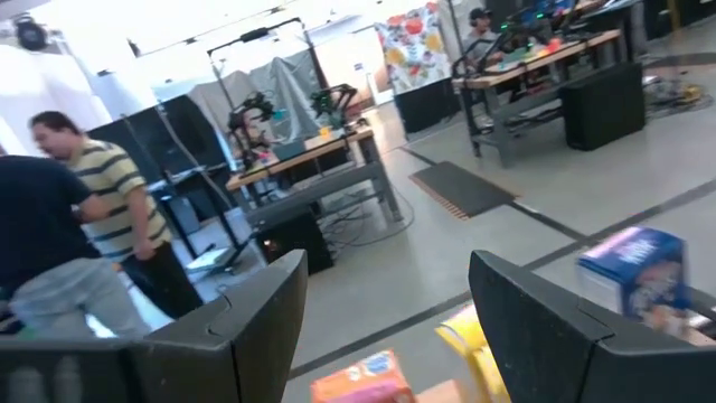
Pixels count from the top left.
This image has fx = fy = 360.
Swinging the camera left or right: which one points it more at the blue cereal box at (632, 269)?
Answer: right
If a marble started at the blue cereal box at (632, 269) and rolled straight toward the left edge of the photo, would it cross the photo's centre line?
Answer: yes
